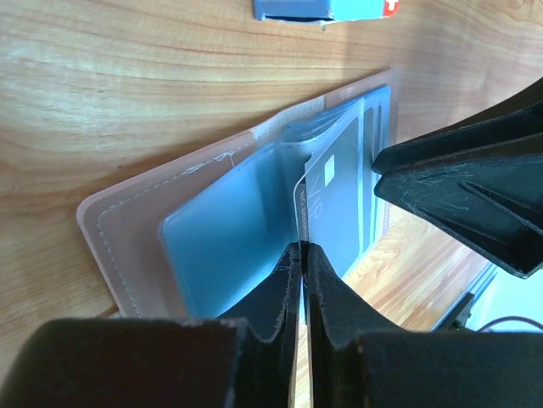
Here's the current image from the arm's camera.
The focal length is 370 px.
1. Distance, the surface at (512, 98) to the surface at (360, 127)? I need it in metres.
0.074
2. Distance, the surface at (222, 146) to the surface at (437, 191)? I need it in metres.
0.094
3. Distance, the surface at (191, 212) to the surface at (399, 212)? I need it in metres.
0.178
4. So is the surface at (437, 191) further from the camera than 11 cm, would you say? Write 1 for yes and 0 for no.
1
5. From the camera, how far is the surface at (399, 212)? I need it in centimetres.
25.4
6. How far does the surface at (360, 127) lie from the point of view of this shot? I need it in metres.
0.167
